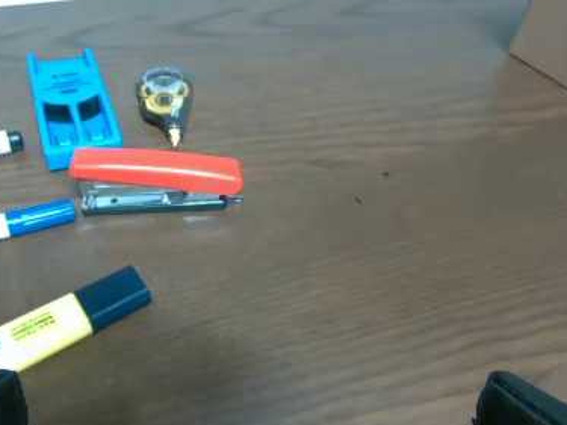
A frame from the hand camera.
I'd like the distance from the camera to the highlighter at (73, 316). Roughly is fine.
around 24 centimetres
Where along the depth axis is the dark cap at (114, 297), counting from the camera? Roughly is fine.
around 25 centimetres
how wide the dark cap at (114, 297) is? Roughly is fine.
around 3 centimetres
